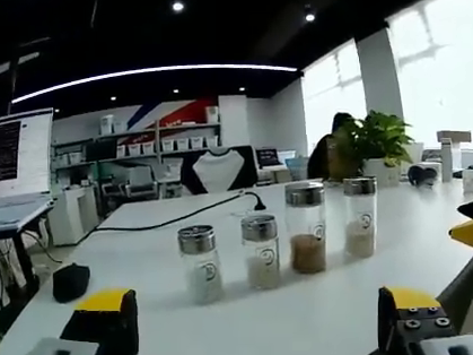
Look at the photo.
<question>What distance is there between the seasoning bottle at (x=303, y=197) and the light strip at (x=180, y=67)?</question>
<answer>154.4 inches.</answer>
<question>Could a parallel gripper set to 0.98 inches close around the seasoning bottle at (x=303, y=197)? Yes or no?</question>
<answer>No.</answer>
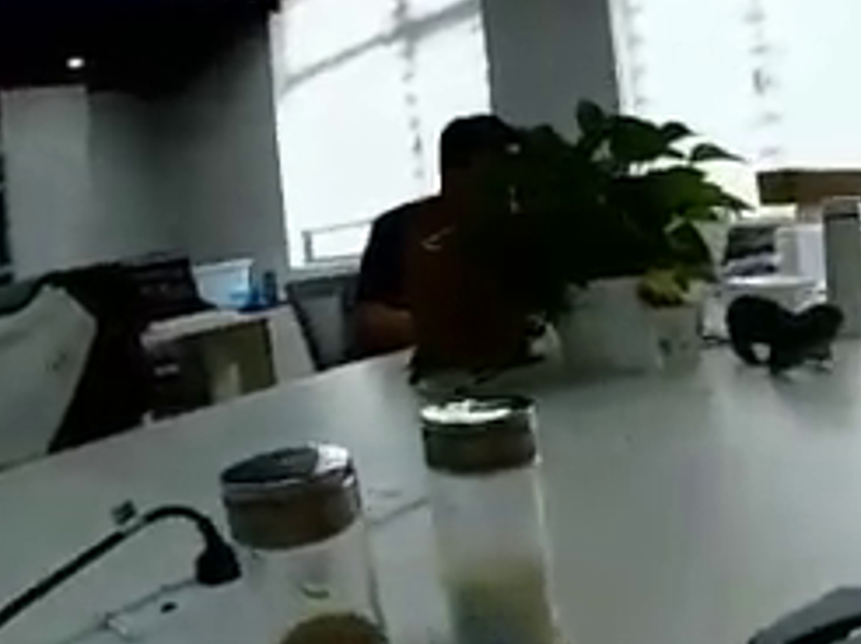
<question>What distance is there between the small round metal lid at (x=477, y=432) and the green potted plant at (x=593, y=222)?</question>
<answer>26.4 inches.</answer>
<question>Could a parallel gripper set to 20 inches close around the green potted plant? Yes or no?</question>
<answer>Yes.</answer>
